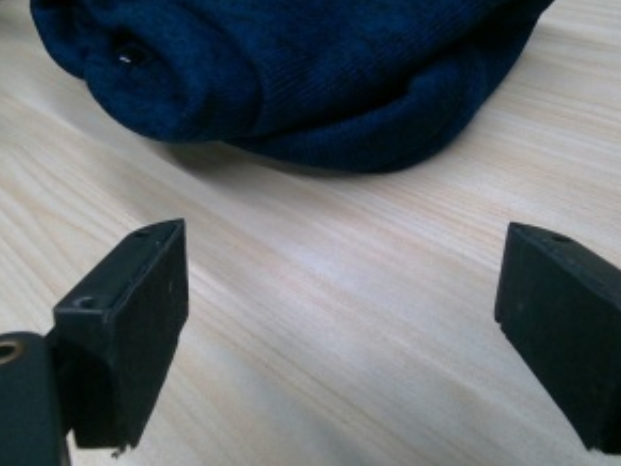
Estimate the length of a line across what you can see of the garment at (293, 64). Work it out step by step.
Real size ≈ 19.1 cm
Endpoints: (61, 64), (510, 64)
Size in pixels = 510 - 61 = 449 px
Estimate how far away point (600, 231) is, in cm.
14.4
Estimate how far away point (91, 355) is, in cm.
6.5
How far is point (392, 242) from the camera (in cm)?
15.2
